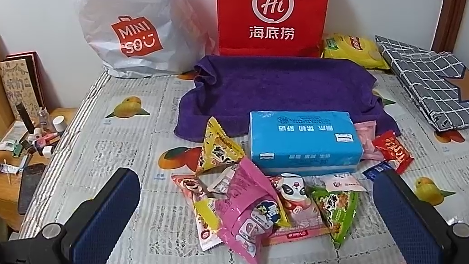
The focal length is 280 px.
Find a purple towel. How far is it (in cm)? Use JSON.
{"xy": [284, 89], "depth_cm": 56.6}
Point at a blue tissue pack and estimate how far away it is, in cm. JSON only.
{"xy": [305, 141], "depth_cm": 36.7}
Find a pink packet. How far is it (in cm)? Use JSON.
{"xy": [246, 219], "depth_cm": 26.9}
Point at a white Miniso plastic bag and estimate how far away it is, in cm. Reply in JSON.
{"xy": [128, 16], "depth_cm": 48.5}
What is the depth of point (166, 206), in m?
0.336
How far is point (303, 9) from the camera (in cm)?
55.4
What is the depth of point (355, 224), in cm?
31.6
